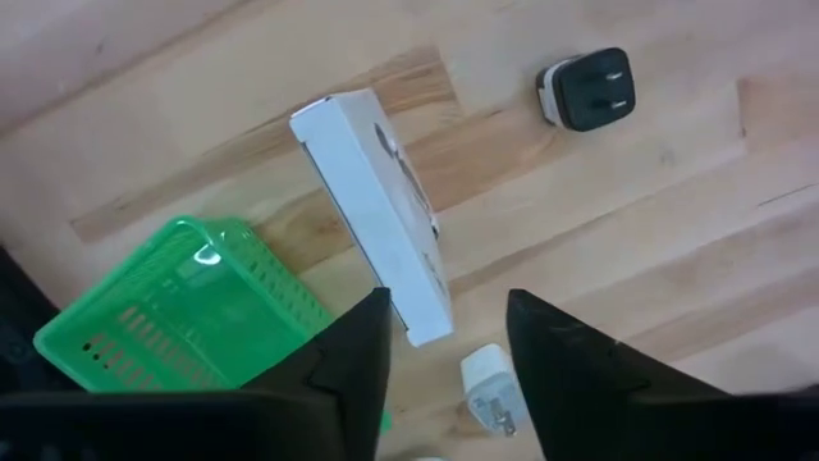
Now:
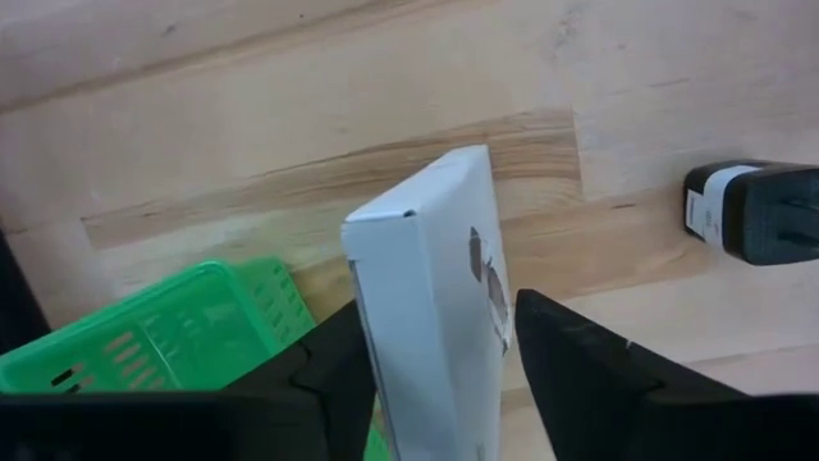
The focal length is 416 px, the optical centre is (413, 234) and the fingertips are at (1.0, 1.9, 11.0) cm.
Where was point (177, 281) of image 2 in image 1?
[157, 238]
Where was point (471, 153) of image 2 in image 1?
[362, 90]
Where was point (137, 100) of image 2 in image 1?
[88, 113]
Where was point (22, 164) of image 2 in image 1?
[7, 189]
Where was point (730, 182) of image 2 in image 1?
[553, 74]
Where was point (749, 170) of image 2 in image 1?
[565, 62]
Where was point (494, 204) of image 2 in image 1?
[391, 127]
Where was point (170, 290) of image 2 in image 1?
[154, 246]
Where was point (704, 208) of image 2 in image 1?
[548, 99]
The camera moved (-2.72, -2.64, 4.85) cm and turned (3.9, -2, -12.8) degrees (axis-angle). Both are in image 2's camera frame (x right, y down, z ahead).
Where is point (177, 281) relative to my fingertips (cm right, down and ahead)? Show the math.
In image 1: (157, 238)
Lens distortion: small
Without the rotation = (157, 238) rotated by (-3.9, 2, 12.8) degrees = (179, 212)
Disparity in y = 212 − 281 = -69 px
Pixels from centre = 212 − 234 = -22 px
Depth = (focal length × move down − pixels from centre × move ahead) ÷ disparity = (416 × (-2.64) − (-22) × 4.85) ÷ (-69) = (-1098.24 − (-106.7)) ÷ (-69) = -991.54 ÷ (-69) = 14.4 cm
Right of the camera = (x − centre x) × depth ÷ focal length = (177 − 413) × 14.4 ÷ 416 = -8.2 cm
Down from the camera = (y − centre y) × depth ÷ focal length = (281 − 234) × 14.4 ÷ 416 = 1.6 cm
From the fingertips = (right, down, depth) − fingertips = (-8.2, 1.6, 14.4) − (1.0, 1.9, 11.0) = (-9.2, -0.3, 3.4) cm
Would closing now pinch that exact spot? no
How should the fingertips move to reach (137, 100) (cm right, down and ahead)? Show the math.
In image 1: (88, 113)
Lens distortion: small, but the point shifts too little to triangulate reliably
Depth ≈ 18.2 cm
Right of the camera ≈ -12.2 cm
Down from the camera ≈ -6.0 cm
From the fingertips = (right, down, depth) − fingertips = (-12.2, -6.0, 18.2) − (1.0, 1.9, 11.0) = (-13.2, -7.9, 7.2) cm
Would closing now pinch that exact spot? no
